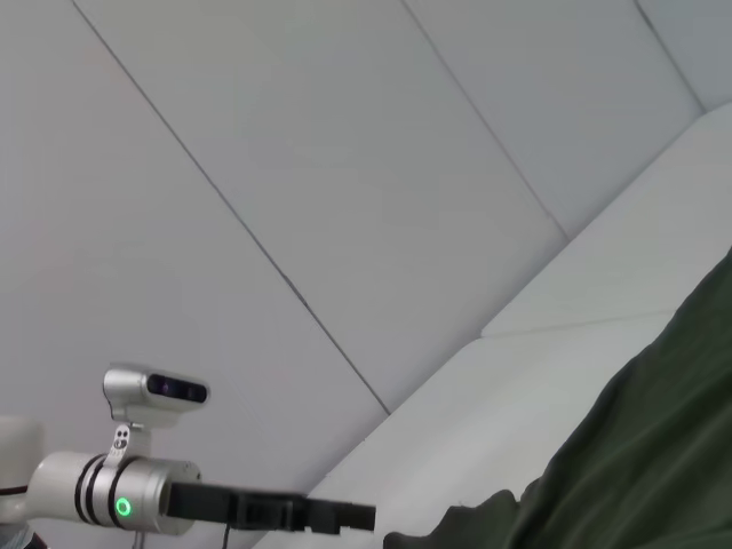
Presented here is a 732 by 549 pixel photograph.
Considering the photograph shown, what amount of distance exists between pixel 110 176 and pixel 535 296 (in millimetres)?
576

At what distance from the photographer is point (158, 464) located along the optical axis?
0.527m

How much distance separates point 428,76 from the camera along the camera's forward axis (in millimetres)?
1025

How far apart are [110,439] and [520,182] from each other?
2.231ft

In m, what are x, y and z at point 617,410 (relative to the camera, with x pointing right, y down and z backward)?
(0.185, 0.100, -0.527)

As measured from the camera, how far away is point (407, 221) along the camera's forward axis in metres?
0.999

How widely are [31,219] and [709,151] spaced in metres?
0.896

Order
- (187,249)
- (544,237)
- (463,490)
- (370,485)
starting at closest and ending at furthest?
(463,490) < (370,485) < (187,249) < (544,237)

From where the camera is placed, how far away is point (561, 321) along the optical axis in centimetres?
81.2

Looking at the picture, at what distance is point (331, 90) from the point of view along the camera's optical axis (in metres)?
0.970

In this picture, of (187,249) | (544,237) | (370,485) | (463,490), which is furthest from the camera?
(544,237)

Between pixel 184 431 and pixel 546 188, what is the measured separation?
0.641m

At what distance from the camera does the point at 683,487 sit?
418 millimetres

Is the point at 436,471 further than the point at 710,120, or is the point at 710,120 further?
the point at 710,120

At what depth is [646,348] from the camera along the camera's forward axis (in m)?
0.587

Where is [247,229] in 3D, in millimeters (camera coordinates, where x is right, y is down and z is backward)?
(-165, -65, -917)

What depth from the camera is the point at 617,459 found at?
1.550 feet

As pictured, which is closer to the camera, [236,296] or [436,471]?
[436,471]

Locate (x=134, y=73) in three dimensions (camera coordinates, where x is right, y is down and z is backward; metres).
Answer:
(-0.298, -0.256, -0.876)

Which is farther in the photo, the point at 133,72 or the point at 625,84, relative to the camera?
the point at 625,84

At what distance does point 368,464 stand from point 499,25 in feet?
2.243

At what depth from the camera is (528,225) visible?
3.499ft

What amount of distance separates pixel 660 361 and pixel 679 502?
17.5cm
